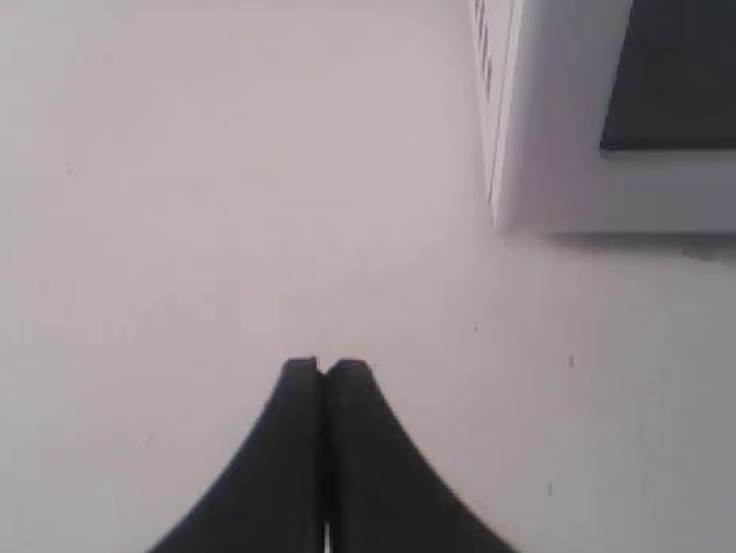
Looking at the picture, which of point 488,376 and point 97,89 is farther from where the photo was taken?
point 97,89

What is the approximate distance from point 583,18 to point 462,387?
0.664ft

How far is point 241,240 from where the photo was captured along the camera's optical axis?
0.524 meters

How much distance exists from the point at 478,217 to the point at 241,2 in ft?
1.280

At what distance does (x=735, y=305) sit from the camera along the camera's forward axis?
48.1 cm

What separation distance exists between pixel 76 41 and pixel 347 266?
40.7 centimetres

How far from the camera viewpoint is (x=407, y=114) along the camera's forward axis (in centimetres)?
62.4

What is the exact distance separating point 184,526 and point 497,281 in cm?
43.3

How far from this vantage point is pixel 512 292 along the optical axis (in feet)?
1.603

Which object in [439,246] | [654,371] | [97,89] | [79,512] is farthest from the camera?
[97,89]

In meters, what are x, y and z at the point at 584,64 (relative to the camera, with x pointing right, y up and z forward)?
(0.107, 0.105, 0.389)

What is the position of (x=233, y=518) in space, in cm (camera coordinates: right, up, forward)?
(-1.3, -2.3, 7.7)

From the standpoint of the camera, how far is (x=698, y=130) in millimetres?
430

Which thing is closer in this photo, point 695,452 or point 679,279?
point 695,452

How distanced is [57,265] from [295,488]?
47.2cm

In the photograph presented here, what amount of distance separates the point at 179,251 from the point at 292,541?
1.516ft

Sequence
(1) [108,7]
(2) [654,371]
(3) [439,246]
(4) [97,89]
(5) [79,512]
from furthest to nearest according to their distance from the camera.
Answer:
(1) [108,7] > (4) [97,89] > (3) [439,246] > (2) [654,371] > (5) [79,512]

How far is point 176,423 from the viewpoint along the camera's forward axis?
16.69 inches

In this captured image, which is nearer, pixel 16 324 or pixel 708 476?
pixel 708 476

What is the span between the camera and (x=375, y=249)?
517mm

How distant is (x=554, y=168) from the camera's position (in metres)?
0.436

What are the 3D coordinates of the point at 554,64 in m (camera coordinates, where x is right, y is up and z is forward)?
(0.092, 0.105, 0.387)

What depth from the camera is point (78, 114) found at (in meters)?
0.634
